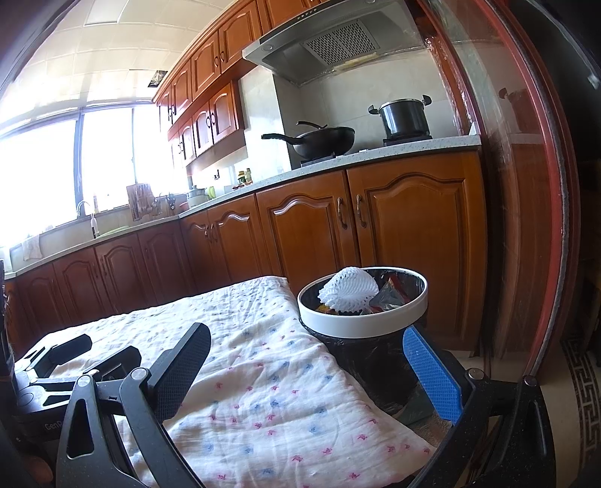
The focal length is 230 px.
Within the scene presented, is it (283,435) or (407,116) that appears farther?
(407,116)

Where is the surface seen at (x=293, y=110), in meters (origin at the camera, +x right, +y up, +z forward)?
(-0.065, 0.866, 1.157)

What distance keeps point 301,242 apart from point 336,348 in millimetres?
655

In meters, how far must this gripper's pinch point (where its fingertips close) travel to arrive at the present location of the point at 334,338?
0.145

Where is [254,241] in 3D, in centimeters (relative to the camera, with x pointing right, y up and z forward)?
(-22.6, 7.6, 104.1)

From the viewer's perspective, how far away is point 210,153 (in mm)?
1603

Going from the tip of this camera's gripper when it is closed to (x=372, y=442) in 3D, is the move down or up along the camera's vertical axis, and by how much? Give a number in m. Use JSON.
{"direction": "down", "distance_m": 0.097}

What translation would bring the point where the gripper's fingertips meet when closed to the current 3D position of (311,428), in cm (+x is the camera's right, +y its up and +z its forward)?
(0.5, -9.7, 1.5)

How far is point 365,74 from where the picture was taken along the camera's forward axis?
3.239 feet

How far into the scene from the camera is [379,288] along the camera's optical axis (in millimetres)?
397

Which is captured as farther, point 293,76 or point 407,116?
point 293,76

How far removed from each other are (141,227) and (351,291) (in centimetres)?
148.5

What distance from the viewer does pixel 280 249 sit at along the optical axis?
96.7 cm

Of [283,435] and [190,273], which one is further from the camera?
[190,273]

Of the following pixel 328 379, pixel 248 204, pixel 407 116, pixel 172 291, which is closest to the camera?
pixel 328 379

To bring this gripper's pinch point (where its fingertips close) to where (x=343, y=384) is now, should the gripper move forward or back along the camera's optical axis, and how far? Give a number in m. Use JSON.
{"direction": "forward", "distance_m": 0.059}

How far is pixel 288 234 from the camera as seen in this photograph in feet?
3.003

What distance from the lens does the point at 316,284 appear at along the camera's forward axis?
1.254 ft

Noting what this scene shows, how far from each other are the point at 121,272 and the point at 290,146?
4.243ft

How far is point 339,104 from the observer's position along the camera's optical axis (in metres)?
1.136

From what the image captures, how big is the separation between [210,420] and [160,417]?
14.1cm

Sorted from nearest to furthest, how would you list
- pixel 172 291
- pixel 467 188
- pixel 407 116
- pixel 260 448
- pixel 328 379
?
1. pixel 260 448
2. pixel 328 379
3. pixel 467 188
4. pixel 407 116
5. pixel 172 291

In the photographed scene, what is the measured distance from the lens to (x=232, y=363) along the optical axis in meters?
0.247

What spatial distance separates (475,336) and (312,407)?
72.8 centimetres

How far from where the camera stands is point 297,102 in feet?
3.916

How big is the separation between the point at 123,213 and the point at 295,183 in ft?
5.111

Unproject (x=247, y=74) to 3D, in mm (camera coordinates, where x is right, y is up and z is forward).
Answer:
(-368, 1189, 1113)
